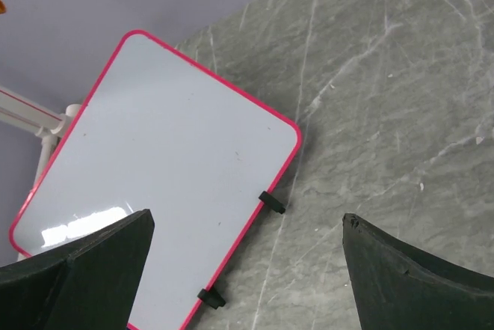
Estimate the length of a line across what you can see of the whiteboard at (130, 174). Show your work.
Real size ≈ 27.5 cm
Edge pixels: (66, 134), (237, 242)
Apparent size = √((237 − 66)² + (242 − 134)²) = 202 px
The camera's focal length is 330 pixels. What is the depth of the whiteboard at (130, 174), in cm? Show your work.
Distance = focal length × real size / apparent size = 330 × 27.5 / 202 = 44.9 cm
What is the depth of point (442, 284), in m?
0.066
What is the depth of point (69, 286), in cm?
8.4
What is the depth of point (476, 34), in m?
0.375
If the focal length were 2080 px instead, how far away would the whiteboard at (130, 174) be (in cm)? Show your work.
Distance = focal length × real size / apparent size = 2080 × 27.5 / 202 = 283.2 cm
